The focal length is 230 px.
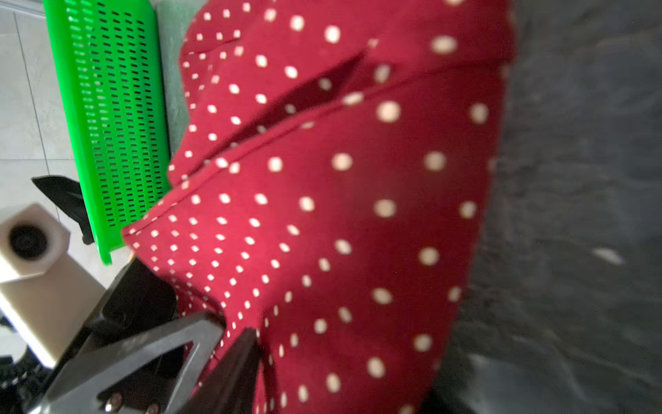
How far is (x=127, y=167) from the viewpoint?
0.300m

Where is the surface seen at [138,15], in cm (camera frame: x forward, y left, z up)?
(27.9, 21.7, 21.6)

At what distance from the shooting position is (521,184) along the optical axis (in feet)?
0.183

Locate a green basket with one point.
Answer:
(107, 125)

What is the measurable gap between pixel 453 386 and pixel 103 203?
381mm

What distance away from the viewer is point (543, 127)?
0.051 metres

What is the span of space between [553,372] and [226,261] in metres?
0.113

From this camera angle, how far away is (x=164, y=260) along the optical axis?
0.130 meters

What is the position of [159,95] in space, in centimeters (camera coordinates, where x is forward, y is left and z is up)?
(31.5, 21.6, 14.2)

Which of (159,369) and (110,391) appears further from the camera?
(110,391)

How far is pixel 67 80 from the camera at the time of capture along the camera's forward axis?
238mm

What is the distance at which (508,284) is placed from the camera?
0.198 ft

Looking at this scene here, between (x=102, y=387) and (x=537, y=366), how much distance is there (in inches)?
6.90

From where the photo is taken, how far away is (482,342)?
6.7cm

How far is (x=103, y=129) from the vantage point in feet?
0.894

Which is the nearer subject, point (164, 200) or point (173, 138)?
point (164, 200)

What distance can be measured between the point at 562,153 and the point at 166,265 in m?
0.167

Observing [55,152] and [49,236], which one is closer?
[49,236]
